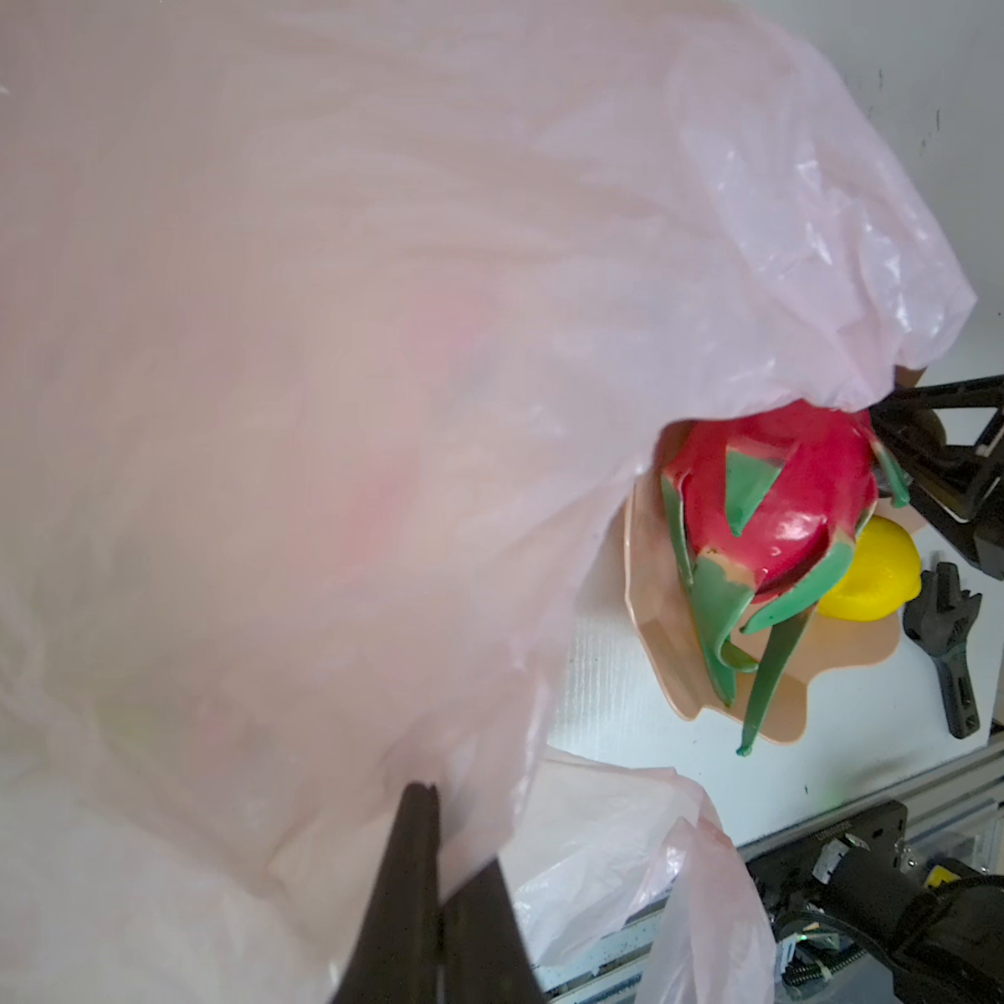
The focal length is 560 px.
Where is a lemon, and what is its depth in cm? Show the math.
Location: (878, 583)
Endpoints: (855, 620), (907, 531)
Span in pixels = sqrt((907 - 855)**2 + (620 - 531)**2) = 103 px
Physical span ~ 5.9 cm
Distance = focal length * physical span / span in pixels = 560 * 5.9 / 103 = 32.1 cm
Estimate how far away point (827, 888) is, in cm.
45.8
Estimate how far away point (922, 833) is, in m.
0.549
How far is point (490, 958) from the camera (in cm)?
6.2
